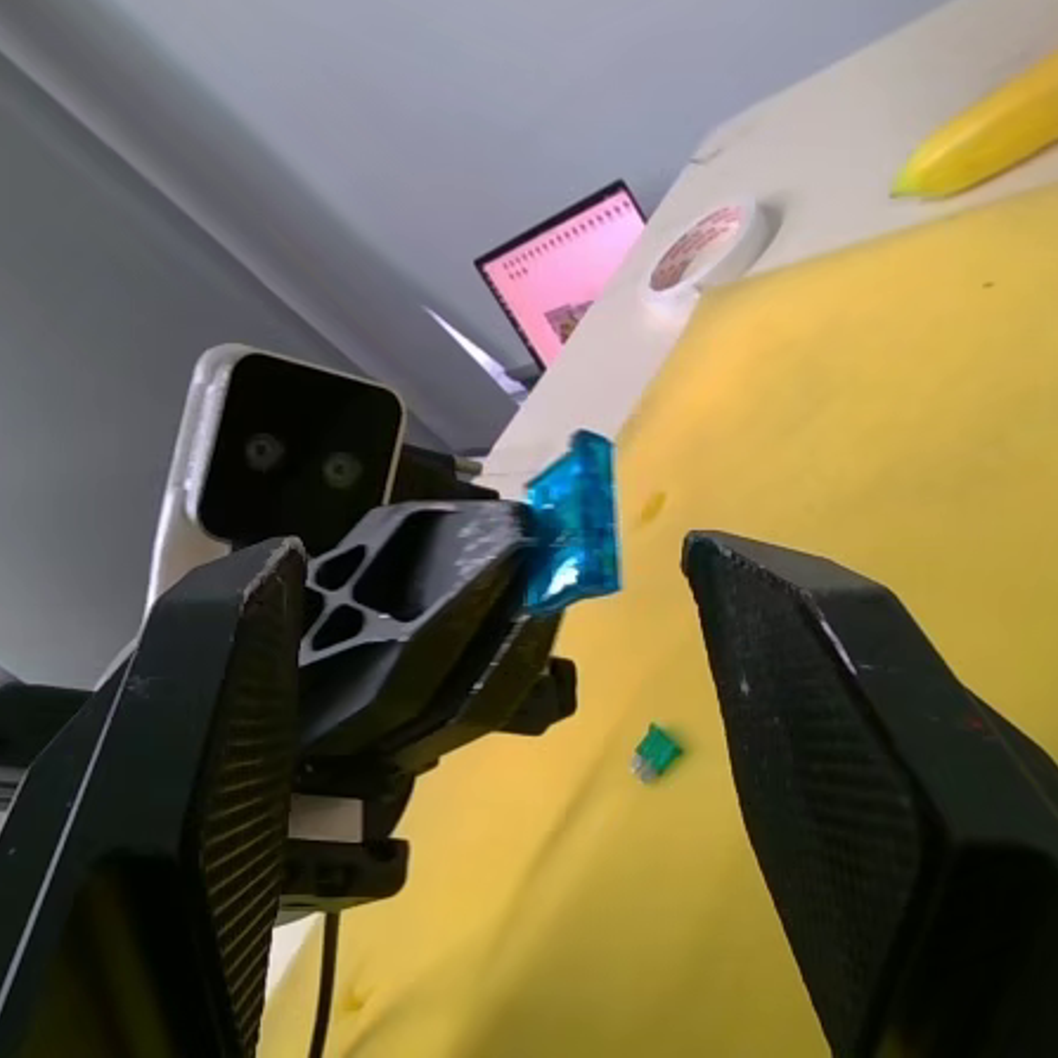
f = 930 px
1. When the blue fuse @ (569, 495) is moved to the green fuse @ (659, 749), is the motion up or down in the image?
Down
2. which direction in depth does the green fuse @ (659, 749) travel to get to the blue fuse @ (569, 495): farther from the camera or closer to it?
Closer
